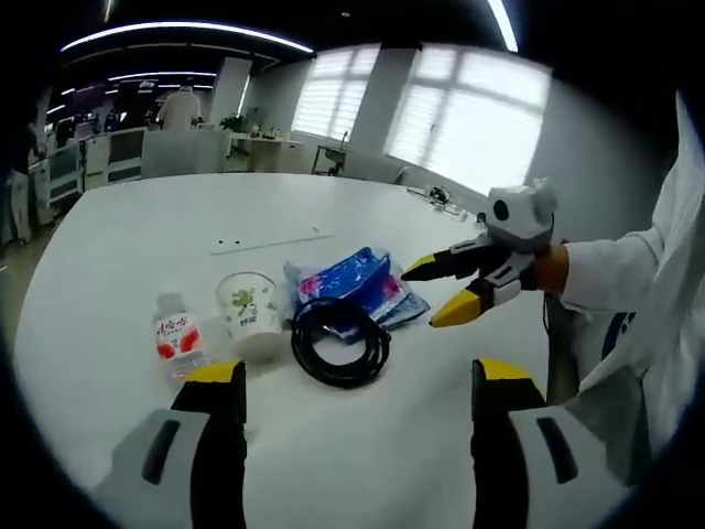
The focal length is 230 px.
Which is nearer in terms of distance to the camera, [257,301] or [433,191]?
[257,301]

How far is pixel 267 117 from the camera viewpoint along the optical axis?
4482 millimetres

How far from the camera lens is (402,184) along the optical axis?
267.2 centimetres

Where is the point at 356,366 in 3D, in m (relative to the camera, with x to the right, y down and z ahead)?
(-0.003, 0.116, 0.242)

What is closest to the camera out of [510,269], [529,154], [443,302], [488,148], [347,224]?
[510,269]

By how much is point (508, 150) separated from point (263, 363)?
2.573 m

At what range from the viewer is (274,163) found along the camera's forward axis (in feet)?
10.112

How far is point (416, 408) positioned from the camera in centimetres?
21.9

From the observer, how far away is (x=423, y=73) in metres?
2.126

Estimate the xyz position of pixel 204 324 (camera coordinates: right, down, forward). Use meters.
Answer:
(-0.186, 0.075, 0.228)

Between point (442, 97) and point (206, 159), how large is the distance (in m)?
2.552

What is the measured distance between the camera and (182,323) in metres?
0.160

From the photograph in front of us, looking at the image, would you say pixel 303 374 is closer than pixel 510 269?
No

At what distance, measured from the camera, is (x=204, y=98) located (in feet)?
11.930

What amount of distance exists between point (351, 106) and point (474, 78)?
6.209 ft

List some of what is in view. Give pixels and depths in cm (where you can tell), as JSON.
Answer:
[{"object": "white-coated sleeve", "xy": [628, 287]}, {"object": "blue plastic packet", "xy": [350, 281], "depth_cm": 31.9}, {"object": "white paper cup", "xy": [247, 309], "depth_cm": 20.7}, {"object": "white round table", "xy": [132, 231]}, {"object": "coiled black cable", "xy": [339, 339]}, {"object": "thin pale strip", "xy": [270, 243], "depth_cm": 43.5}]

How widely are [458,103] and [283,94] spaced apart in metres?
3.919

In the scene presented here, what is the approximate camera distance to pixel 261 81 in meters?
4.539
